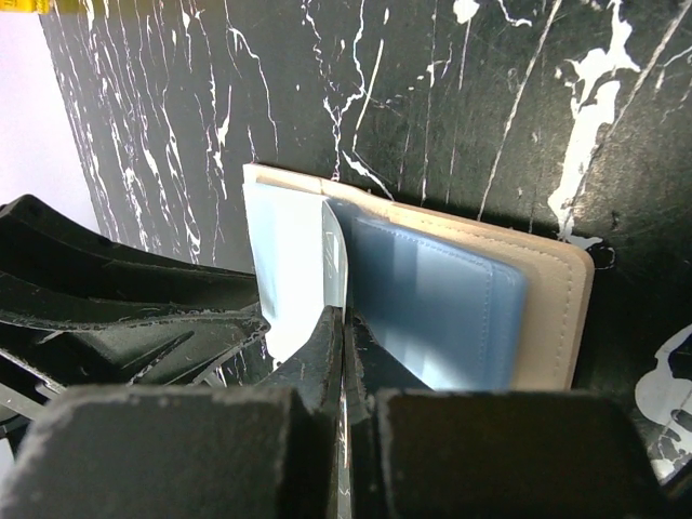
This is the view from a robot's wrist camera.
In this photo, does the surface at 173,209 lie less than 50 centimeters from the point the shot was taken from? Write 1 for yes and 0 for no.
1
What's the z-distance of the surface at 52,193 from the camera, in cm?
58.1 centimeters
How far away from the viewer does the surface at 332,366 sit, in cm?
9.2 centimeters
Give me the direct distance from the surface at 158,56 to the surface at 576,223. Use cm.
25.8 centimeters
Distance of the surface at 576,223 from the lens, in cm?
9.6 centimeters
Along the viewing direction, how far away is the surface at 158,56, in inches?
10.0 inches
